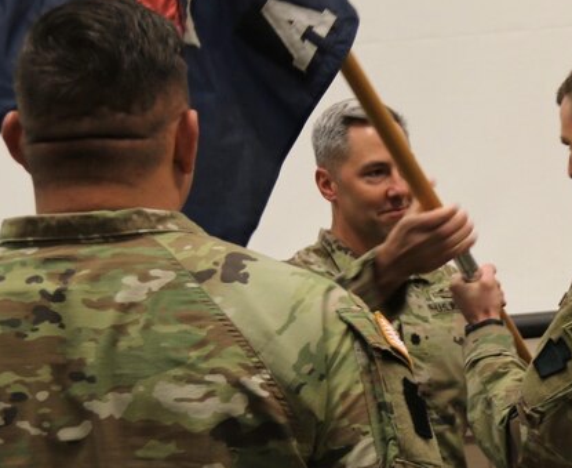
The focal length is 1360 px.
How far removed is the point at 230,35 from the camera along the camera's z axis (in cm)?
193

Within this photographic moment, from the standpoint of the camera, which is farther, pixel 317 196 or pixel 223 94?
pixel 317 196

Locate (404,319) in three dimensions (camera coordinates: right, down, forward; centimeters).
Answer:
(24, 17, 273)

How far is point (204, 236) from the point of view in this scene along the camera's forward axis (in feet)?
4.17

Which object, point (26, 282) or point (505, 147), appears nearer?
point (26, 282)

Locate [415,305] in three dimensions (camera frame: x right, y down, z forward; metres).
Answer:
(0.26, 0.14, 2.78)

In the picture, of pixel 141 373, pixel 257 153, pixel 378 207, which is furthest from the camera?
pixel 378 207

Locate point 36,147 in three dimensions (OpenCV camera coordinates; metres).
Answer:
(-0.23, -0.08, 1.25)

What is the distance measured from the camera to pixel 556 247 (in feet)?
11.1

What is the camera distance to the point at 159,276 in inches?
47.6

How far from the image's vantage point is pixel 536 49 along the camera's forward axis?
3.37m

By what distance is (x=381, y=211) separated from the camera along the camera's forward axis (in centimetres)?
277

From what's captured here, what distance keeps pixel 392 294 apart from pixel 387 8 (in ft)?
5.69

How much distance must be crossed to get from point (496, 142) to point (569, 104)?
875 mm

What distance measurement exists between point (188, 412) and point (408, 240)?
0.60 m

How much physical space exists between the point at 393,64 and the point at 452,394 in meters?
1.02

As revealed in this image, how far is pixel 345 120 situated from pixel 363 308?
1600mm

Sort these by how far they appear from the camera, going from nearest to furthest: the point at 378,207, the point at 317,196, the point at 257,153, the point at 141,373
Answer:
the point at 141,373, the point at 257,153, the point at 378,207, the point at 317,196

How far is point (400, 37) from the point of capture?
11.1 ft

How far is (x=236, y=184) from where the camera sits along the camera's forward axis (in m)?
1.91

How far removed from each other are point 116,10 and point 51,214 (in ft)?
0.66

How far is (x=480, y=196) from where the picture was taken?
3.37m

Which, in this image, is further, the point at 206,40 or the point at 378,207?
the point at 378,207
